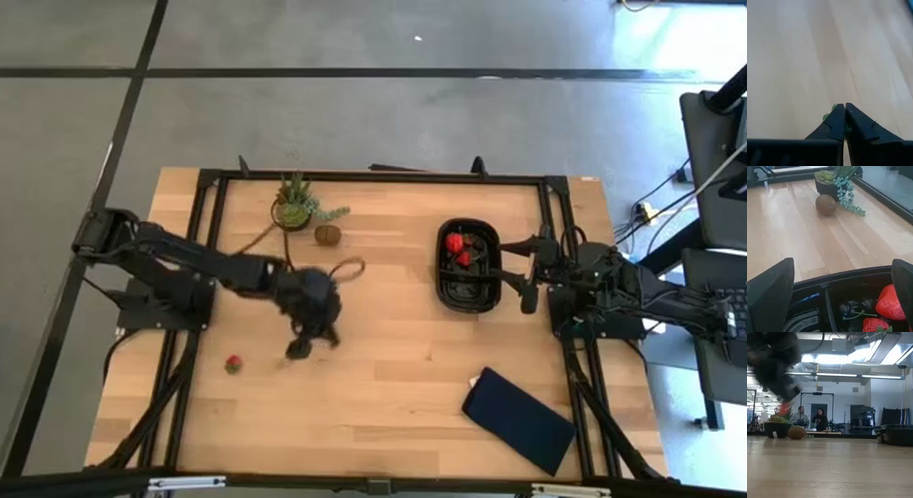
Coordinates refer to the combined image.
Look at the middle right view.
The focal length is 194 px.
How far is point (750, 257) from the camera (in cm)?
37.0
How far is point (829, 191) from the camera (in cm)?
53.9
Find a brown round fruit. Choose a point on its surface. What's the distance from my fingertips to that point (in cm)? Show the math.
Where the fingertips would meet: pixel (843, 272), depth ≈ 10.9 cm
Brown round fruit: pixel (825, 204), depth ≈ 48.9 cm
Ahead = object depth - fingertip depth = 48.9 - 10.9 = 38.0 cm
Right of the fingertips ≈ -0.7 cm
Down from the fingertips ≈ -10.7 cm
Straight-line distance = sqrt(ahead^2 + right^2 + down^2) = sqrt(38.0^2 + (-0.7)^2 + (-10.7)^2) = 39.5 cm
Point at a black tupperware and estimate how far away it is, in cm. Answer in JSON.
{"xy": [813, 282], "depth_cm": 25.3}
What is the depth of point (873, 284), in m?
0.272
